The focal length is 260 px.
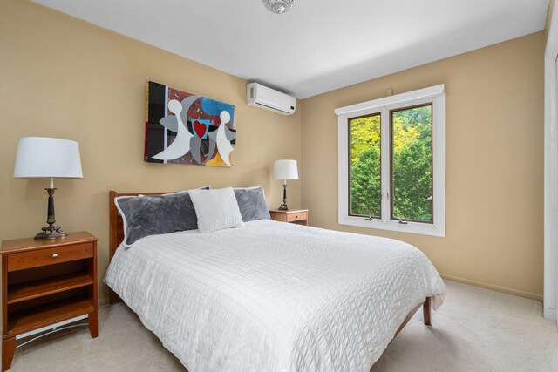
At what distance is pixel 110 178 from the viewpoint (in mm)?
2467

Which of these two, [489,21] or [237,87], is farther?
[237,87]

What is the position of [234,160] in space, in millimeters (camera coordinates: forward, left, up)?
(3447, 591, 333)

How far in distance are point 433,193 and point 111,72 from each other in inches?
145

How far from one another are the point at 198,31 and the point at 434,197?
313 centimetres

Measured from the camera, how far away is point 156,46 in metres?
2.76

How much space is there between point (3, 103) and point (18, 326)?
1.59 m

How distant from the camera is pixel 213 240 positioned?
2.12m

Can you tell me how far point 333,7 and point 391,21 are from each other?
57cm

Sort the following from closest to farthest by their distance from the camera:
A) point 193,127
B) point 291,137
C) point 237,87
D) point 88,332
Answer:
point 88,332, point 193,127, point 237,87, point 291,137

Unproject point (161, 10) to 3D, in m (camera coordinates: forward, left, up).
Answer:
(2.18, 0.97, 1.46)

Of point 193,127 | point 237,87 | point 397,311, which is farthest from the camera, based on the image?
point 237,87

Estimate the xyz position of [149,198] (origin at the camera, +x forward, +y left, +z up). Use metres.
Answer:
(2.37, 1.17, -0.11)

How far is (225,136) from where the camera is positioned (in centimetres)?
331

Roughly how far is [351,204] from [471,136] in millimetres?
1711

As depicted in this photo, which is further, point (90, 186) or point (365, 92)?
point (365, 92)

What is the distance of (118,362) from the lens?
1.64 m

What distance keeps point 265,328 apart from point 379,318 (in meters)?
0.66

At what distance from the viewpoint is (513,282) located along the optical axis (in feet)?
8.54

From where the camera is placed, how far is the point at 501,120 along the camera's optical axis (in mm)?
2660

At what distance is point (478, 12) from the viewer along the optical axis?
7.23 feet

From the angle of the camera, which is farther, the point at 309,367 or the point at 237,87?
the point at 237,87

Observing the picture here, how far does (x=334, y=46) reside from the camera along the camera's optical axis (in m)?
2.73
